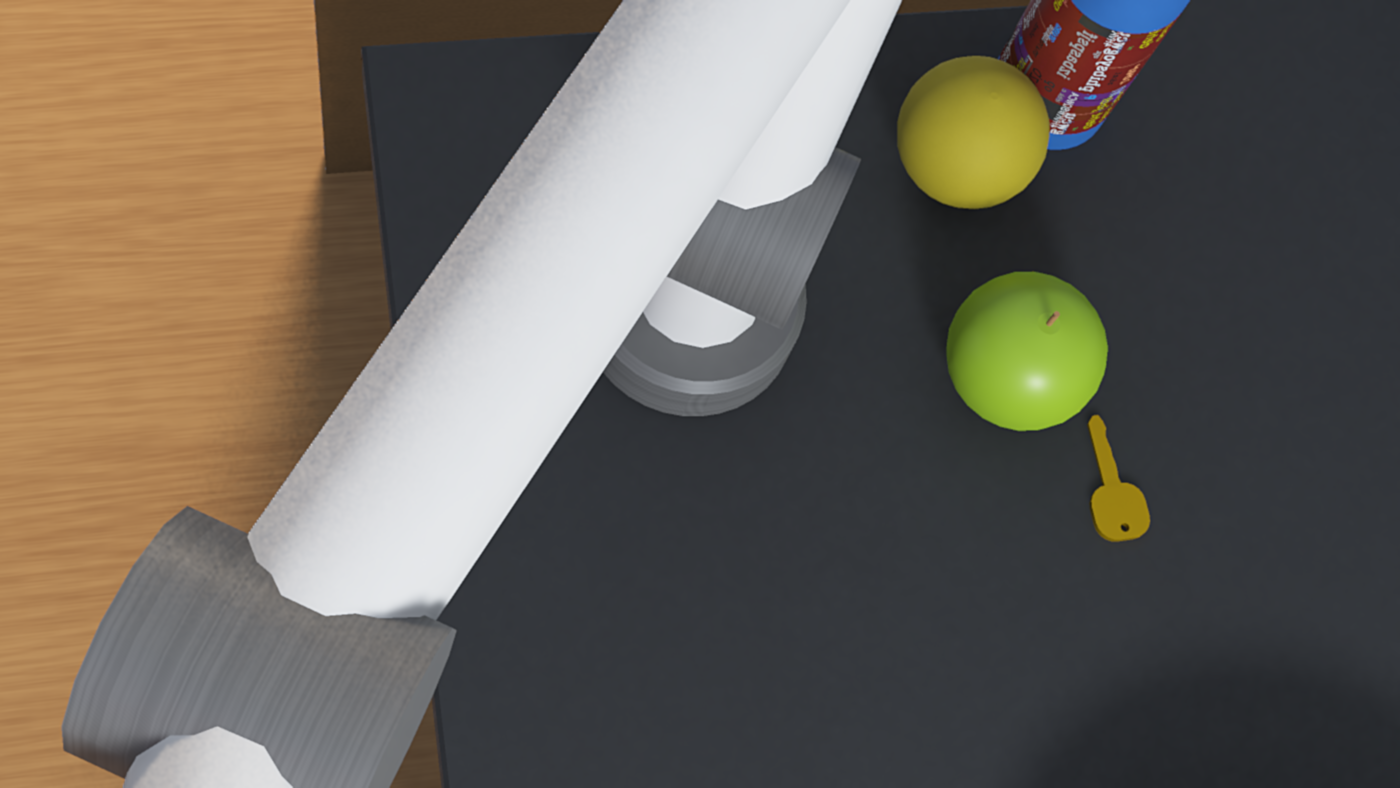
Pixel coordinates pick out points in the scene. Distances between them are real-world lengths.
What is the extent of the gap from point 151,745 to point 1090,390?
455 millimetres

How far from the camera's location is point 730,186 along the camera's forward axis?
70.2cm

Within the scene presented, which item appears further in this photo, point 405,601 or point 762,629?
point 762,629

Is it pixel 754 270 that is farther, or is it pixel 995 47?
pixel 995 47

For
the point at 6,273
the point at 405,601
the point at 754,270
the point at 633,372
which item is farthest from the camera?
the point at 6,273

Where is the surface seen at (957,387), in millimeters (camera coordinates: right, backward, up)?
(109, -829, 3)

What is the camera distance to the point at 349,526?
1.635 ft

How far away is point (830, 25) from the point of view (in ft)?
1.856

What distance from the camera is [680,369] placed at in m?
0.802

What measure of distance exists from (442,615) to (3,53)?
1062 mm

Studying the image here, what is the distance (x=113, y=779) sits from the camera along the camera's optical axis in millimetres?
1464

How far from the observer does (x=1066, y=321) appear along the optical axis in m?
0.806

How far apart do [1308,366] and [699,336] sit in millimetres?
289

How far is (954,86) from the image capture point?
0.836m

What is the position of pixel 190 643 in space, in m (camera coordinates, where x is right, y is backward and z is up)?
(-0.125, -0.481, -0.061)

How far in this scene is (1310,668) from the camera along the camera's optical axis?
835 millimetres

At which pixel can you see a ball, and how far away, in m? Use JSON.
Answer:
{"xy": [973, 132], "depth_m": 0.831}

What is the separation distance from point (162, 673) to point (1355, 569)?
22.10 inches
